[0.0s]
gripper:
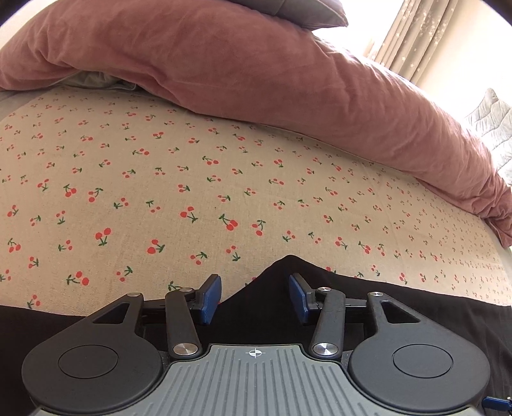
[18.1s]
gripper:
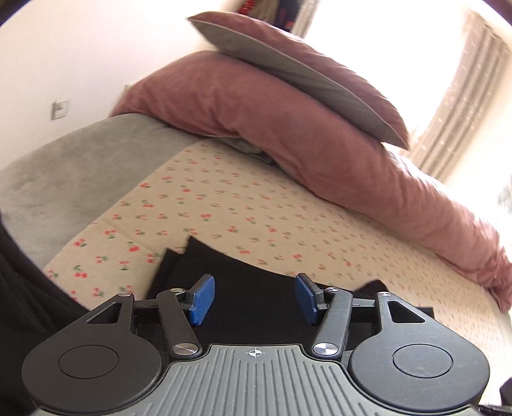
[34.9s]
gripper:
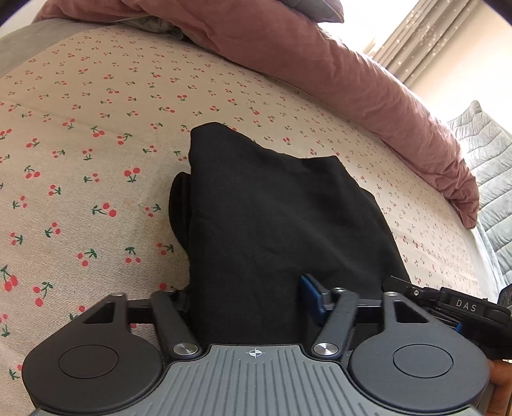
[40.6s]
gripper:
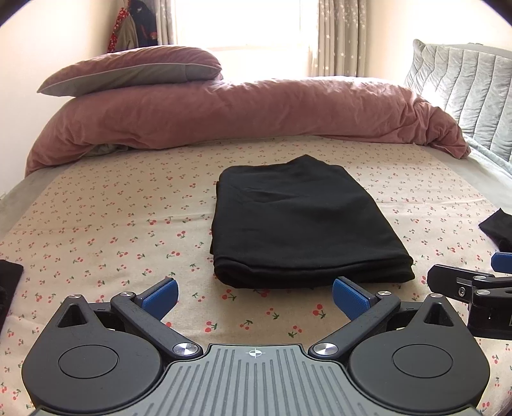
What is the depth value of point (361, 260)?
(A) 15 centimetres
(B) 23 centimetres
B
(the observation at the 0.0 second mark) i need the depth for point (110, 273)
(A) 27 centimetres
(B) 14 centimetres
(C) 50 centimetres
B
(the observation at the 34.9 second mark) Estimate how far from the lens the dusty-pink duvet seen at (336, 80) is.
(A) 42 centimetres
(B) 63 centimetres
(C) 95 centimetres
A
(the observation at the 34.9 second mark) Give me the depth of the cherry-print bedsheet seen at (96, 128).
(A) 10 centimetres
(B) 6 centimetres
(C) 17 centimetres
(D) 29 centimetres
C
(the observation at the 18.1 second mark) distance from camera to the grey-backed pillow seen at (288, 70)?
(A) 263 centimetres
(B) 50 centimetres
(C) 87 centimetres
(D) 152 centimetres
B
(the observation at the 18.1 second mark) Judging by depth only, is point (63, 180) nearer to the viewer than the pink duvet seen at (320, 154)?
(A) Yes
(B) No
A
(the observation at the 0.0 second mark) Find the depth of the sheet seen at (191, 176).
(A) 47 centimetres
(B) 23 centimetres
B
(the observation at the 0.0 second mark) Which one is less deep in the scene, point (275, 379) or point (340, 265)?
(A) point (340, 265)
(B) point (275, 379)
B
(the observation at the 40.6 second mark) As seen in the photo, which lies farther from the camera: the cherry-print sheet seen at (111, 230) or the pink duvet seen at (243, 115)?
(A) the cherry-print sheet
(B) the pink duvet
B
